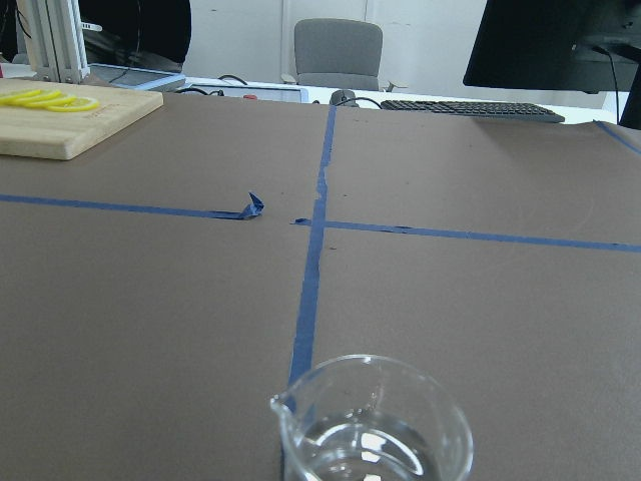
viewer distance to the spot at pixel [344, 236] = 342 millimetres
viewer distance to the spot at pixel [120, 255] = 298 millimetres
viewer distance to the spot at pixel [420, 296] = 283 millimetres
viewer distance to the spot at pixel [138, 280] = 277 millimetres
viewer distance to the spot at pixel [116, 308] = 252 millimetres
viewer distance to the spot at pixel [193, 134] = 532 millimetres
